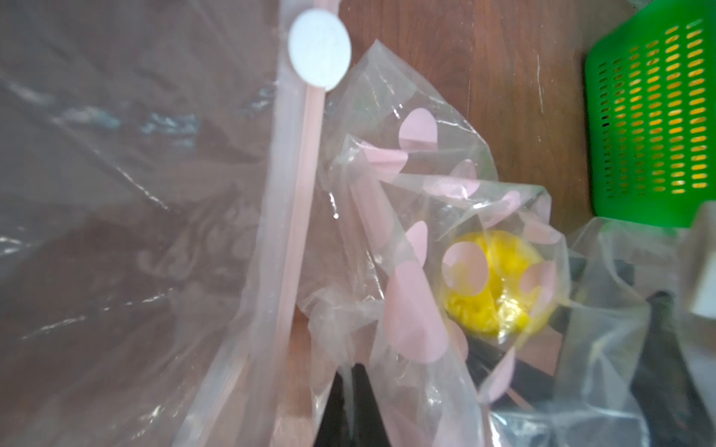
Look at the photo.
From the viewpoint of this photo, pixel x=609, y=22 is 30.3 cm away.
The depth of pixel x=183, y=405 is 11.1 cm.
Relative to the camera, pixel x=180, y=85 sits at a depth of 11.0 cm.
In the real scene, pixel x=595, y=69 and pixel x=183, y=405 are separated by 42.9 cm, point to point.
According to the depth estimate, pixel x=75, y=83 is 9.4 cm from the camera.
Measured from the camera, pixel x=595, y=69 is 26.2 cm away.
